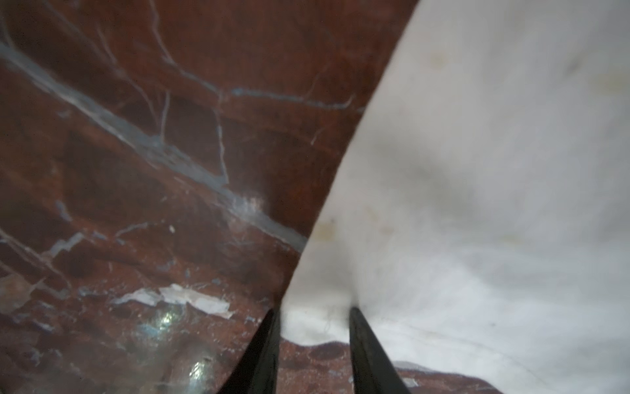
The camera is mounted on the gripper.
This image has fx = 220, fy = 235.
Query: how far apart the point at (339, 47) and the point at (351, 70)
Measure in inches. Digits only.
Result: 0.2
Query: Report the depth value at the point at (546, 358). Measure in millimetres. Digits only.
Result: 101
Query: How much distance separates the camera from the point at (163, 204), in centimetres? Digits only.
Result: 7.7
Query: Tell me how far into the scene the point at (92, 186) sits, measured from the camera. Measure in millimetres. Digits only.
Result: 75
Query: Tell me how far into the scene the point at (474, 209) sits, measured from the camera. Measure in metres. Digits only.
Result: 0.069
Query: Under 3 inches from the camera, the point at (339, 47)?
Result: Yes
